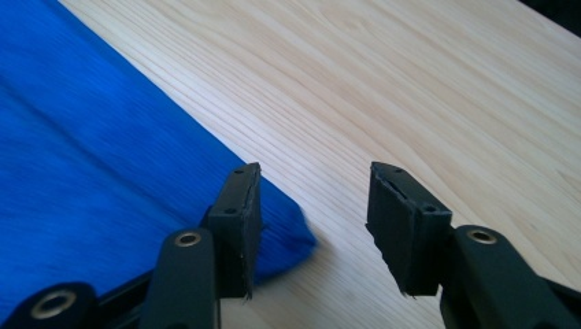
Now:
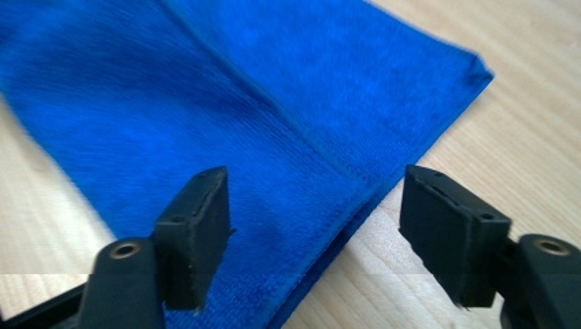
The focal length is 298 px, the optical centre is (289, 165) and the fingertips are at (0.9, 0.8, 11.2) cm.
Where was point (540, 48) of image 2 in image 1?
[330, 34]
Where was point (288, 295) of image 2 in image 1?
out of view
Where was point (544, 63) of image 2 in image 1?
[334, 49]
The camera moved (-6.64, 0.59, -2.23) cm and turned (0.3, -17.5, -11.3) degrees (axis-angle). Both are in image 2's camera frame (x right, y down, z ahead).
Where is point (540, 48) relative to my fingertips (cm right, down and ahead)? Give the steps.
Same point in image 1: (330, 34)
Lens distortion: small
With the camera's turn undone = (330, 34) rotated by (-0.3, 17.5, 11.3) degrees = (458, 43)
Disparity in x = 458 - 540 = -82 px
Pixels from centre = 458 - 289 = 169 px
Depth = (focal length * move right - pixels from centre * move ahead) / disparity = (298 * (-6.64) - 169 * (-2.23)) / (-82) = (-1978.72 - (-376.87)) / (-82) = -1601.85 / (-82) = 19.5 cm
Right of the camera ~ 16.6 cm
Down from the camera ~ -7.7 cm
From the fingertips = (right, down, depth) - fingertips = (16.6, -7.7, 19.5) - (0.9, 0.8, 11.2) = (15.7, -8.5, 8.3) cm
Between the fingers? no
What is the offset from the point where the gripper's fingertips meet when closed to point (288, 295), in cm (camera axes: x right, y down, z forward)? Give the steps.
Same point in image 1: out of view, so can't triangulate
Depth ~ 9.9 cm
Right of the camera = (x - centre x) * depth / focal length = (288 - 289) * 9.9 / 298 = 0.0 cm
Down from the camera = (y - centre y) * depth / focal length = (295 - 165) * 9.9 / 298 = 4.3 cm
From the fingertips = (right, down, depth) - fingertips = (0.0, 4.3, 9.9) - (0.9, 0.8, 11.2) = (-0.9, 3.5, -1.3) cm
Between the fingers? no
